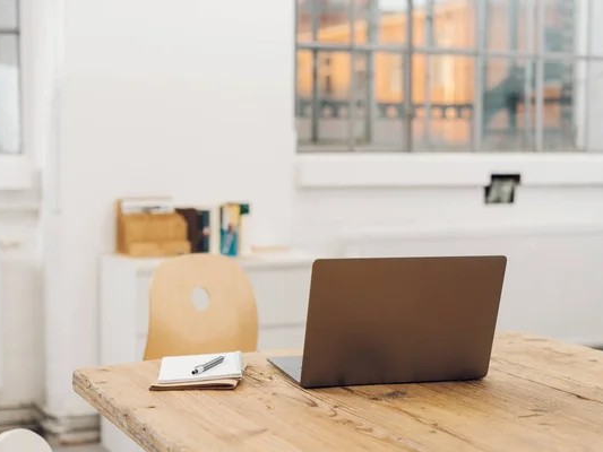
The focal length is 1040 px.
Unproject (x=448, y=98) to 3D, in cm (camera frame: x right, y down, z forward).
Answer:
(81, -70, 577)

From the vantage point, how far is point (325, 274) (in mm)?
2065

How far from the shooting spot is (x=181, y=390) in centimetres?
214

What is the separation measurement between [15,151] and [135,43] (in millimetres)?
746

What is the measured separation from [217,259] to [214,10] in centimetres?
181

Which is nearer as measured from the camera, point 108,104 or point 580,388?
point 580,388

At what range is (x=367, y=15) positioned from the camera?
552 centimetres

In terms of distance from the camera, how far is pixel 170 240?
443cm

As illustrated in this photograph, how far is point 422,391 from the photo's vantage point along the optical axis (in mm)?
2152

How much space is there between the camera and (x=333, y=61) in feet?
17.8

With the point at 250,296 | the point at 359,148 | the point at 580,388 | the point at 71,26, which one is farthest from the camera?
the point at 359,148

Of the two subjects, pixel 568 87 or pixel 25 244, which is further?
pixel 568 87

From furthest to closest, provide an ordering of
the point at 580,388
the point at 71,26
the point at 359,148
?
the point at 359,148
the point at 71,26
the point at 580,388

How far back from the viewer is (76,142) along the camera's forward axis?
174 inches

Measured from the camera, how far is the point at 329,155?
17.4 feet

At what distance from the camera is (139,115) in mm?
4546

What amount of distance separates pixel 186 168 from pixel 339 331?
2.67 m

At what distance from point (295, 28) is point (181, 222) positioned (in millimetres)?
1355

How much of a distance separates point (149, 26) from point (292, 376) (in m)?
2.67

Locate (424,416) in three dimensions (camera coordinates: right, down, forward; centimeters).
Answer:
(23, 36, 196)

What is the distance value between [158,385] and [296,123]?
3.34 metres

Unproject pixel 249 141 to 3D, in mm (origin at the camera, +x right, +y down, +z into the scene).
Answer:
(-239, -388, 4802)

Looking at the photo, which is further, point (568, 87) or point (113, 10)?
point (568, 87)
